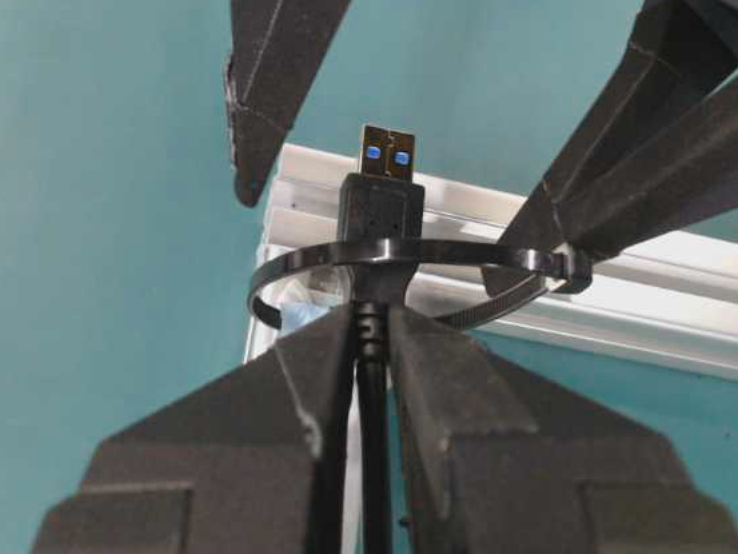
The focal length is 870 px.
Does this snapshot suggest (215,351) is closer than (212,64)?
Yes

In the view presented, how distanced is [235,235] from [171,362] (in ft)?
0.124

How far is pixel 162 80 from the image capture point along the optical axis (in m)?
0.237

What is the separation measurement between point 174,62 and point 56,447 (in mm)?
109

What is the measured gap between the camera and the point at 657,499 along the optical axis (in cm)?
7.3

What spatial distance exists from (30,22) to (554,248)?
0.159m

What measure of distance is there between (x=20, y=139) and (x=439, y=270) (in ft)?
0.368

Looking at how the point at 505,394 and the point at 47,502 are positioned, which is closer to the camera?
the point at 505,394

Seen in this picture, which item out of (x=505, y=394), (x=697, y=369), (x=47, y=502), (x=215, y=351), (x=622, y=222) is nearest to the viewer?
(x=505, y=394)

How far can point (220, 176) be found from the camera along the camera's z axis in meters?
0.231

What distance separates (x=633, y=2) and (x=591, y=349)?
12.7 cm

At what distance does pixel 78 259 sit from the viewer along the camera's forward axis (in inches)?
8.41

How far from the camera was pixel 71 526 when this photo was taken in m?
0.069

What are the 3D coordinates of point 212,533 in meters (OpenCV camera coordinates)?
(-0.012, 0.020, 0.069)

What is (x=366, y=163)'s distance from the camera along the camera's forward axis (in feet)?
0.566

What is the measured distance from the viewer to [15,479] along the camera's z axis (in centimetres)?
19.2

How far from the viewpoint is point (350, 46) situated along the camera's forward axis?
0.256 meters

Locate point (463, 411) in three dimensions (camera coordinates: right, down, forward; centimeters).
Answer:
(1.0, 1.4, 8.9)

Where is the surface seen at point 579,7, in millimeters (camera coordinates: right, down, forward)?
(68, -87, 283)

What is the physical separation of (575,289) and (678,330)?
78 mm

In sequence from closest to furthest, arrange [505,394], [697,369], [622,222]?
[505,394], [622,222], [697,369]

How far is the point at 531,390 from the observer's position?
0.317ft

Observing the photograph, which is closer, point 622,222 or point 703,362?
point 622,222
